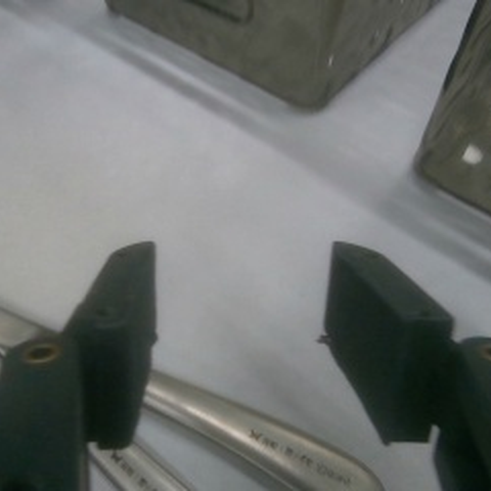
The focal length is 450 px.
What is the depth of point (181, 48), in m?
0.231
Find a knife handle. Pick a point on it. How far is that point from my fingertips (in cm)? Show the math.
Where the fingertips would meet: at (236, 279), depth: about 11.2 cm
Knife handle: at (293, 457), depth: about 12.3 cm
Ahead = object depth - fingertip depth = 12.3 - 11.2 = 1.1 cm
Right of the fingertips: about 1.7 cm
Down from the fingertips: about 5.0 cm
Distance = sqrt(ahead^2 + right^2 + down^2) = sqrt(1.1^2 + 1.7^2 + 5.0^2) = 5.4 cm
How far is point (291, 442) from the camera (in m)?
0.125
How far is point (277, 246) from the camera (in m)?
0.166
